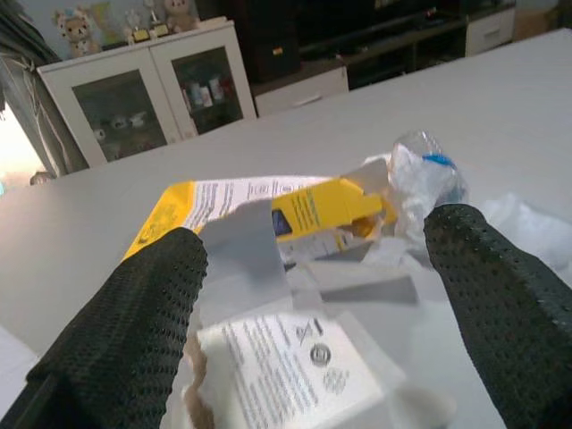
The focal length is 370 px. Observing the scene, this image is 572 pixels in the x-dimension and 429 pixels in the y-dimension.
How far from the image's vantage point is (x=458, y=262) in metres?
0.086

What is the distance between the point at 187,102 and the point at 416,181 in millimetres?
1255

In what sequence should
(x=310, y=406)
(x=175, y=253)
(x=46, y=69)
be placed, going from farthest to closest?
(x=46, y=69) → (x=310, y=406) → (x=175, y=253)

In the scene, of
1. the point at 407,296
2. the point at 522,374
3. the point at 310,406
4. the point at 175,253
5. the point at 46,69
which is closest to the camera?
the point at 522,374

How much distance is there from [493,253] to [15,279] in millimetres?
439

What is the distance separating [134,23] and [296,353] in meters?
1.542

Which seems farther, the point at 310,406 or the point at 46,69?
the point at 46,69

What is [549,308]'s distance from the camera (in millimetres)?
59

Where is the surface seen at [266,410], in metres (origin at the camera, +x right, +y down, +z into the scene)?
(-0.008, 0.078, 0.145)

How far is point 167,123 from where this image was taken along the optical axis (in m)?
1.317

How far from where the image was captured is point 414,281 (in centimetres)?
25.2

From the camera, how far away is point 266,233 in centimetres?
24.0

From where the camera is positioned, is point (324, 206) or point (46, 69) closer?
point (324, 206)

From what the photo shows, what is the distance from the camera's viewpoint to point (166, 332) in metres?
0.074

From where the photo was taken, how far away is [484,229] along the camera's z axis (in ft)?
0.274

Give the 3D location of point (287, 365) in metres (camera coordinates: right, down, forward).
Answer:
(0.000, 0.064, 0.157)

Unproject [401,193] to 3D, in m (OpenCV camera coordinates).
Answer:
(0.078, -0.016, 0.249)

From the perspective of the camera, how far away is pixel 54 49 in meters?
1.265

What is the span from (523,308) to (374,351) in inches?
6.27

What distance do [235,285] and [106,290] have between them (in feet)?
0.584

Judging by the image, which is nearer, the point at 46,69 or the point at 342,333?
the point at 342,333

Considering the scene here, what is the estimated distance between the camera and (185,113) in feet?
4.372
